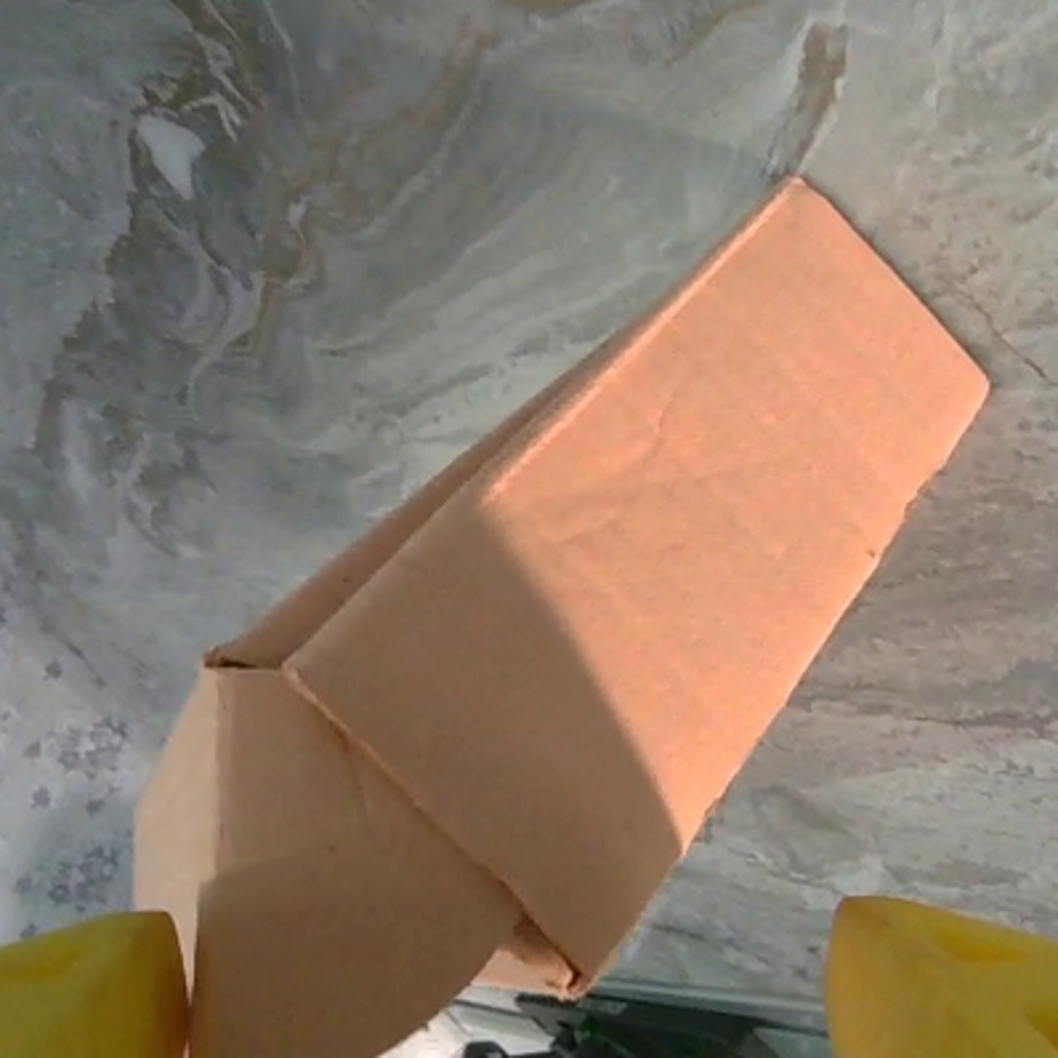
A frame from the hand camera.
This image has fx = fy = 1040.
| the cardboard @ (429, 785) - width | 1.8 inches |
